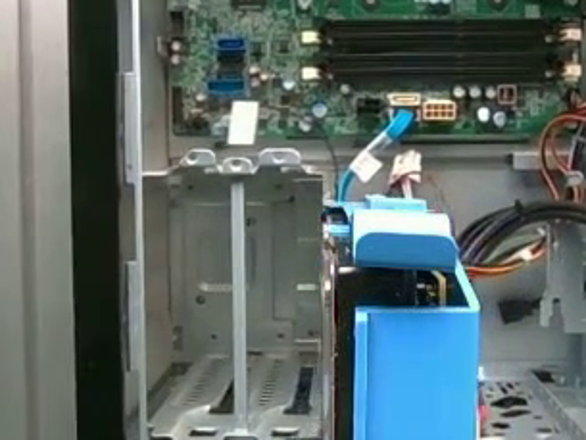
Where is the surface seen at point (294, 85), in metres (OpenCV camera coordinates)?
(0.001, -0.080, 0.448)

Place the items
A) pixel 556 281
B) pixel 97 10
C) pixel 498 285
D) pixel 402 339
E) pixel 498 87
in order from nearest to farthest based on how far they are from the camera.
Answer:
1. pixel 402 339
2. pixel 97 10
3. pixel 556 281
4. pixel 498 87
5. pixel 498 285

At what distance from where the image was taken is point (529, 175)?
45.7 cm

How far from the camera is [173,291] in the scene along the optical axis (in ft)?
1.562

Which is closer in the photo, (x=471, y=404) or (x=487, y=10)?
(x=471, y=404)

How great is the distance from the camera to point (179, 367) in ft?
1.512

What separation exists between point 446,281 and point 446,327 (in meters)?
0.011

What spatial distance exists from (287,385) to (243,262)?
0.106 m

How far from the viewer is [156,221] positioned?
442 millimetres

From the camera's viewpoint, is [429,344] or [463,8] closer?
[429,344]

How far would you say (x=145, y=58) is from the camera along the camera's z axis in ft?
1.344

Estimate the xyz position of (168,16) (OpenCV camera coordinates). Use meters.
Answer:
(-0.074, -0.121, 0.448)

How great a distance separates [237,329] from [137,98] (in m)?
0.103

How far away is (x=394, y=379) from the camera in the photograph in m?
0.123

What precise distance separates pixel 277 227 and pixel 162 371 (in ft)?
0.359

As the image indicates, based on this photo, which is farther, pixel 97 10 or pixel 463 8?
pixel 463 8

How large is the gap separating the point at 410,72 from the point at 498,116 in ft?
0.189

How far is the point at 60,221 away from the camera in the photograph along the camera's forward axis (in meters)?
0.483

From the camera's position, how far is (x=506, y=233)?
1.370 feet

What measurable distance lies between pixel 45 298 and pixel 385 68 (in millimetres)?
255

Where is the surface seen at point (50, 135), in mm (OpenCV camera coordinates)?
(-151, -53, 479)

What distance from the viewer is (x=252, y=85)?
44.3cm

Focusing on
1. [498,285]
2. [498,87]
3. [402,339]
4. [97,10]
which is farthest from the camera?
[498,285]
